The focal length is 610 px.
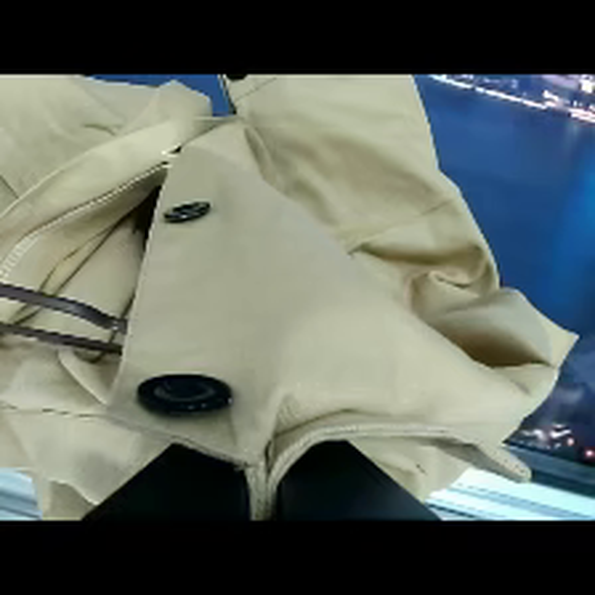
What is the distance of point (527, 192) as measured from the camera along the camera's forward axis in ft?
1.439

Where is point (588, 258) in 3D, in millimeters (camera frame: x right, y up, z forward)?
(239, 52, 442)

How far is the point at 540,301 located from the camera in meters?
0.449

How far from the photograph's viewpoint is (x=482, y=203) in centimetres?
44.7

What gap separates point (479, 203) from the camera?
0.447 metres

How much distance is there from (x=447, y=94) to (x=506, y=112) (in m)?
0.043

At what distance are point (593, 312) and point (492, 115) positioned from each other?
161mm

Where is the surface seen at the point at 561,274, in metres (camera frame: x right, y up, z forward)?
(0.221, 0.041, 0.445)

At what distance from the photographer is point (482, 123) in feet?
1.444

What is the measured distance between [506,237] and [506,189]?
0.034 metres

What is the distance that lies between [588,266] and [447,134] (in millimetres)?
140

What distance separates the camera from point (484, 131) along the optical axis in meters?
0.439

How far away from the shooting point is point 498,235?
0.448m

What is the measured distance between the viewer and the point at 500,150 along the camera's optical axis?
43.6cm

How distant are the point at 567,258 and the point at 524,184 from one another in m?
0.063

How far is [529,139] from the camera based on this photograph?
17.15 inches

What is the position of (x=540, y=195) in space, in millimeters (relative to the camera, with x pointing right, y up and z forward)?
(202, 97, 437)
